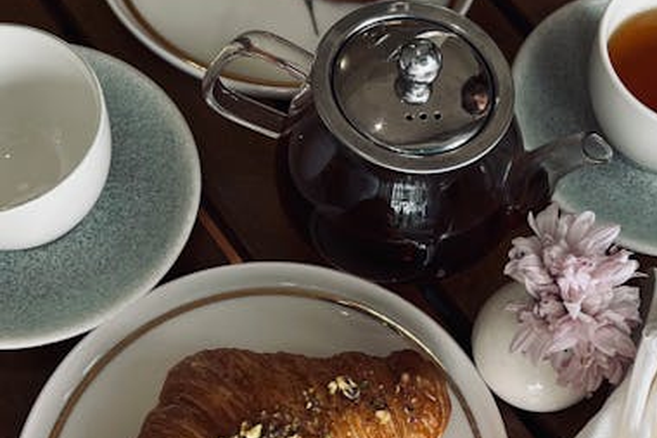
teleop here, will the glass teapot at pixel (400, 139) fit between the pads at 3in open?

Nope

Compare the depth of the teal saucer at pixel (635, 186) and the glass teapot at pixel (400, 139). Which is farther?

I'd go with the teal saucer.

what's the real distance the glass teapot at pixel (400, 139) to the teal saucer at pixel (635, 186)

Estimated: 0.173m.

